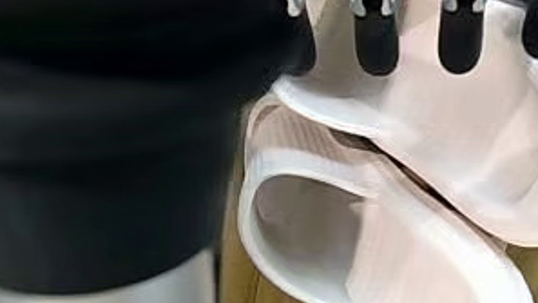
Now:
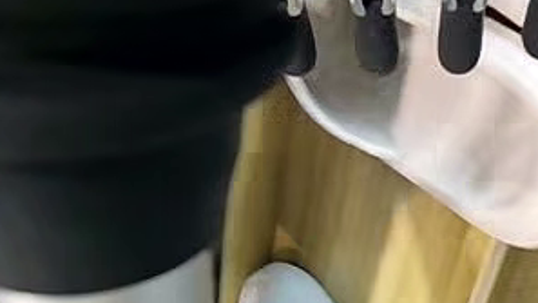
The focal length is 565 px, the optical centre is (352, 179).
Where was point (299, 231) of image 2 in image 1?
out of view
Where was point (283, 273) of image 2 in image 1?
out of view
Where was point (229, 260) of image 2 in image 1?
out of view
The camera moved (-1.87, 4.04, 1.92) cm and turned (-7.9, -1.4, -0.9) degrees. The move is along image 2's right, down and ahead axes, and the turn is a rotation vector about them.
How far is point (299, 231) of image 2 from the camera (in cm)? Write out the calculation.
In image 1: out of view, so can't triangulate
Depth ≈ 43.5 cm
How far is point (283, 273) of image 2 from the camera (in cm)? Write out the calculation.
In image 1: out of view, so can't triangulate
Depth ≈ 43.2 cm
